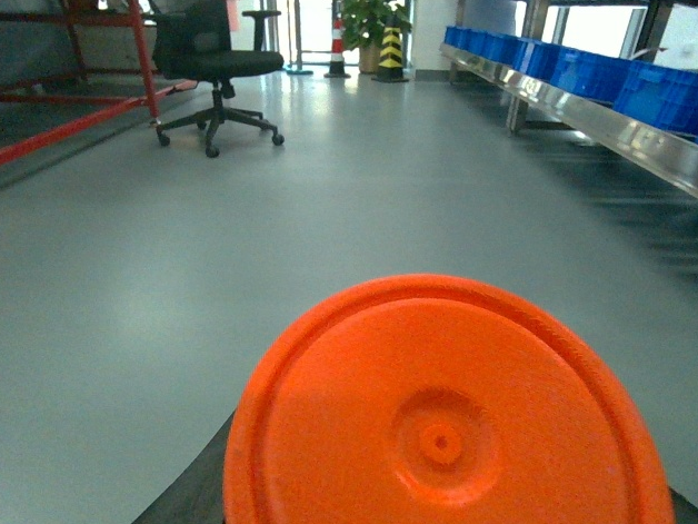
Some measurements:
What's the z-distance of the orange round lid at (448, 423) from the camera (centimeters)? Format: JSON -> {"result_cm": 7.3}
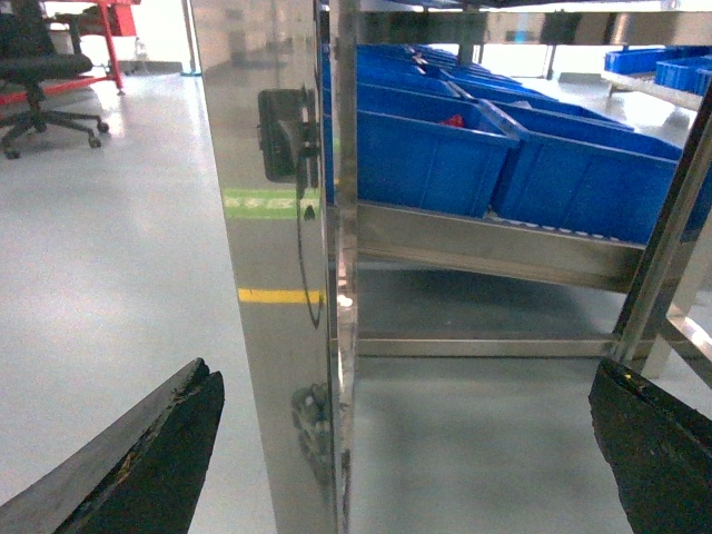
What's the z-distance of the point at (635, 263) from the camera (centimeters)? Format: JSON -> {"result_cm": 87.6}
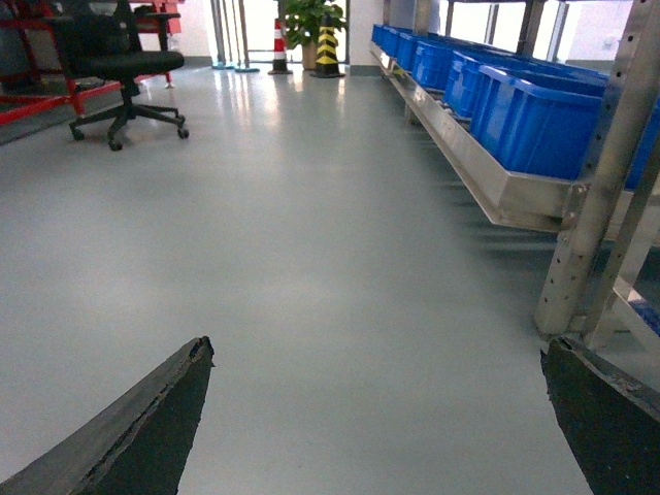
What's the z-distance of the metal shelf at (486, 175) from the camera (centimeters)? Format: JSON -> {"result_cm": 88.4}
